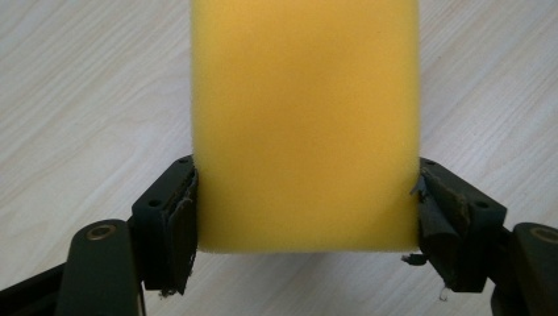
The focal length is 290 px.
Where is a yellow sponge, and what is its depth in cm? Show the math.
Position in the image: (304, 63)
Edges: (192, 126), (417, 126)
Span in the image = 417 − 192 = 225 px
True span ≈ 6.8 cm
Distance = focal length × true span ÷ span in the image = 290 × 6.8 ÷ 225 = 8.8 cm
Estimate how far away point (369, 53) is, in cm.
8.3
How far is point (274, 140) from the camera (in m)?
0.084
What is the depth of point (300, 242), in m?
0.084
